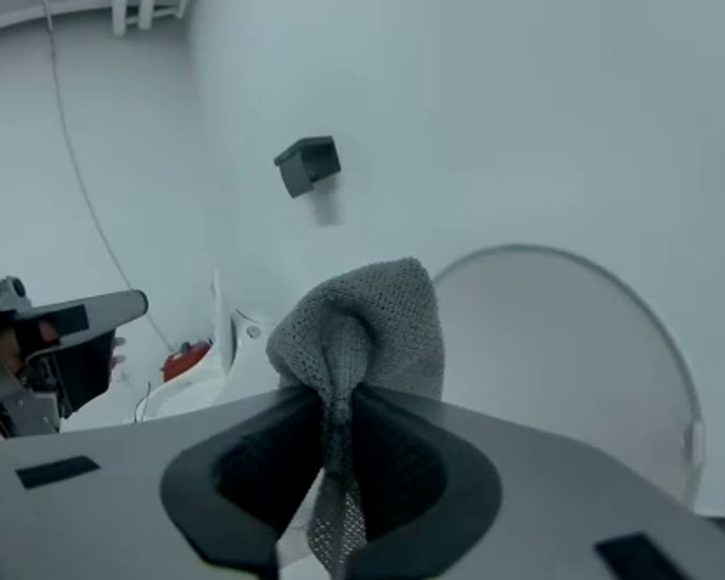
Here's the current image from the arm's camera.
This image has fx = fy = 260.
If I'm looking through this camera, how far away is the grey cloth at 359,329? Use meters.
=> approximately 0.106 m
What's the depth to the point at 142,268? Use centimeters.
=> approximately 130.2 cm
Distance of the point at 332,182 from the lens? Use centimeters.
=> approximately 75.7 cm
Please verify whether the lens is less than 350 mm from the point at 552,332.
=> yes
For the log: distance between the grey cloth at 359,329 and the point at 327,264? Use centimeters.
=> approximately 85.5 cm
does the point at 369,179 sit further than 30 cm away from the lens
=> yes
